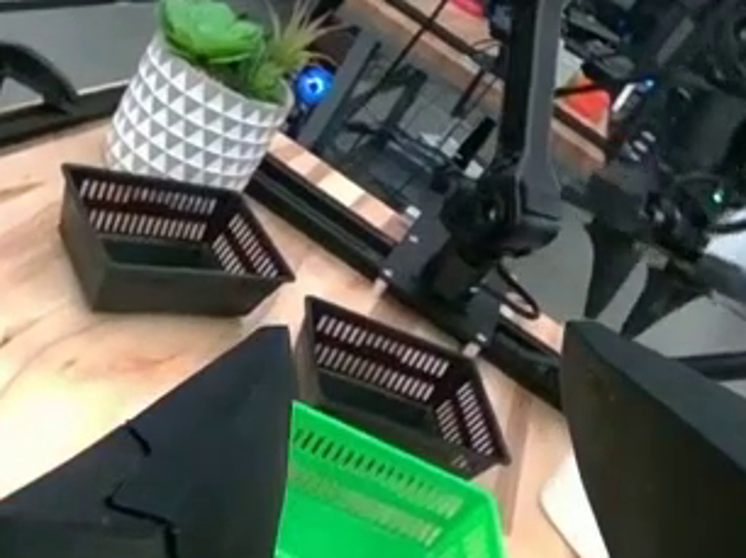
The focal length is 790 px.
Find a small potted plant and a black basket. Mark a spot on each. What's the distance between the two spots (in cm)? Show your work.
Small potted plant: at (208, 96), depth ≈ 63.4 cm
Black basket: at (181, 218), depth ≈ 64.1 cm
Difference across the image ≈ 10.0 cm
Depth difference = 64.1 - 63.4 = 0.7 cm
Distance = √(difference across the image² + depth difference²) = √(10.0² + 0.7²) = 10.0 cm
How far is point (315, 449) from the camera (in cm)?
48.1
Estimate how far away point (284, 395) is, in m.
0.094
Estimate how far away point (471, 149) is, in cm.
291.5
